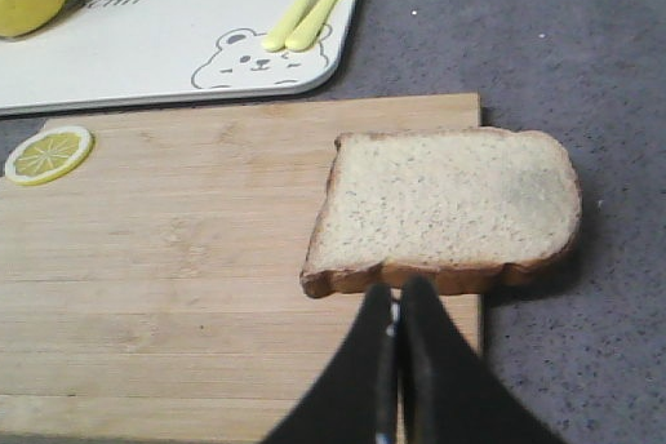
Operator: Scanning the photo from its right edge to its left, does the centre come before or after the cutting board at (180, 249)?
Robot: before
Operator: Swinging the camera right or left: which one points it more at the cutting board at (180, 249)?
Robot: left
